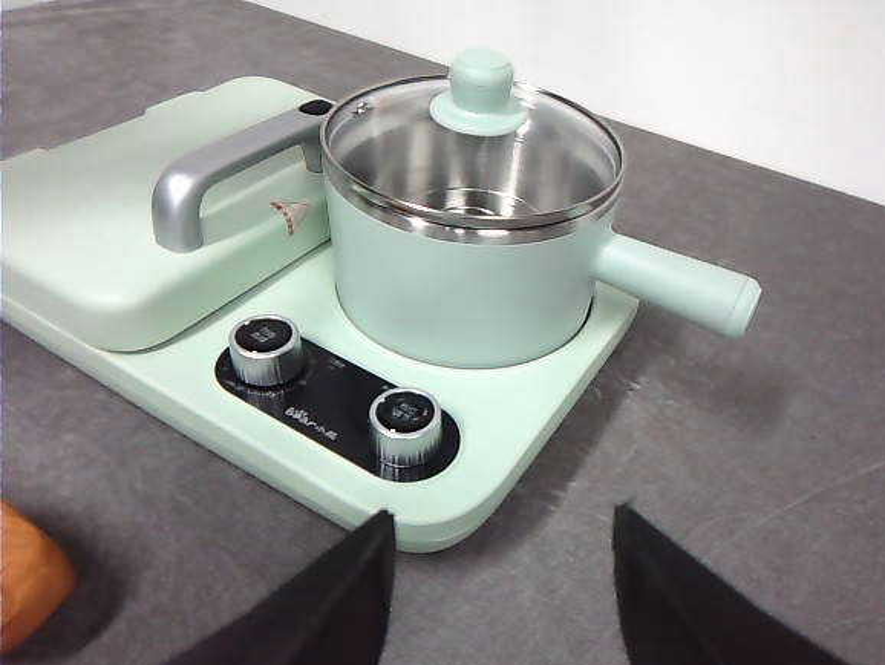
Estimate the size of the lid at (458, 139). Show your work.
True span ≈ 15.5 cm
Endpoints: (323, 141), (616, 137)
Span in pixels = √((616 - 323)² + (141 - 137)²) = 293 px
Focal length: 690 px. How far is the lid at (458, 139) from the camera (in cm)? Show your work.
Depth = focal length × true span / span in pixels = 690 × 15.5 / 293 = 36.5 cm
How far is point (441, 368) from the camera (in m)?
0.365
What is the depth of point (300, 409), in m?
0.332
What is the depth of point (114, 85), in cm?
69.2
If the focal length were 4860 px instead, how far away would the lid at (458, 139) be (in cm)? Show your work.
Depth = focal length × true span / span in pixels = 4860 × 15.5 / 293 = 257.1 cm
